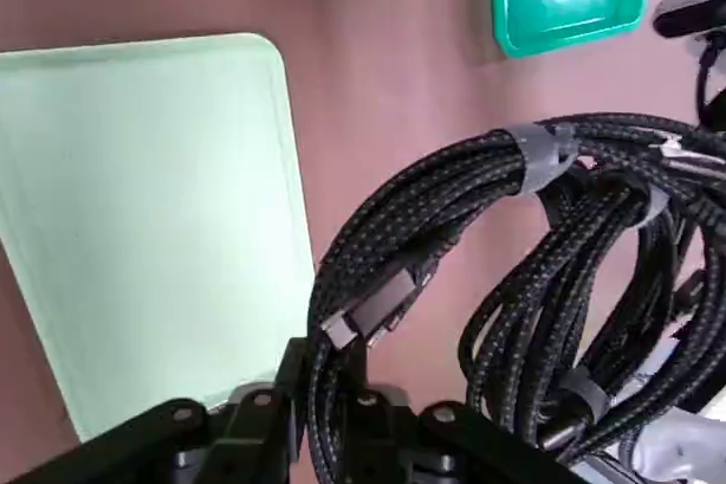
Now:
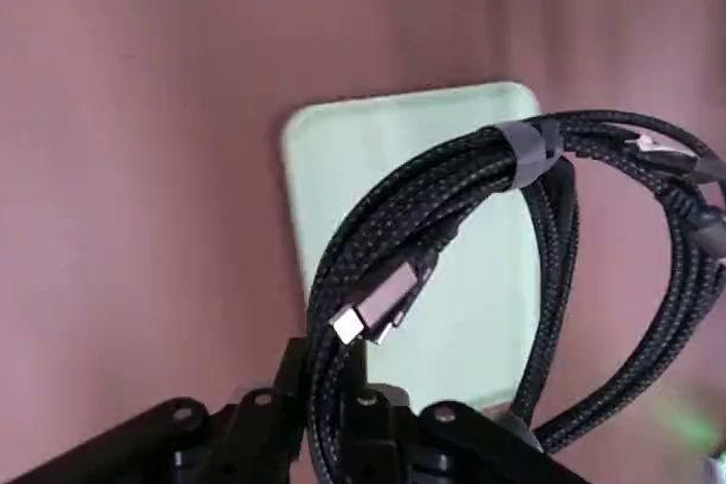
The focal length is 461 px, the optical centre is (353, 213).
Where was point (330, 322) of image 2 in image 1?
moved
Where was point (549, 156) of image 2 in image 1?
moved
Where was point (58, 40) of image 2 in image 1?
out of view
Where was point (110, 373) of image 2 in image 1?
out of view
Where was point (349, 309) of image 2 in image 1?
moved
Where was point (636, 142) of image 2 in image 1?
moved
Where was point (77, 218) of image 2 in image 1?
out of view
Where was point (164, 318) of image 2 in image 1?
out of view
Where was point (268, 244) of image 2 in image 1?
out of view
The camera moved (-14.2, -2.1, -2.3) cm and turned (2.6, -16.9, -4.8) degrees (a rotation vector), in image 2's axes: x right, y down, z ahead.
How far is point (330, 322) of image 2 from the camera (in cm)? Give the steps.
Match in image 1: it moved, so can't triangulate
Depth by eye ≈ 13.0 cm
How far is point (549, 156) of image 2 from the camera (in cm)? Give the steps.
Match in image 1: it moved, so can't triangulate
Depth by eye ≈ 13.4 cm
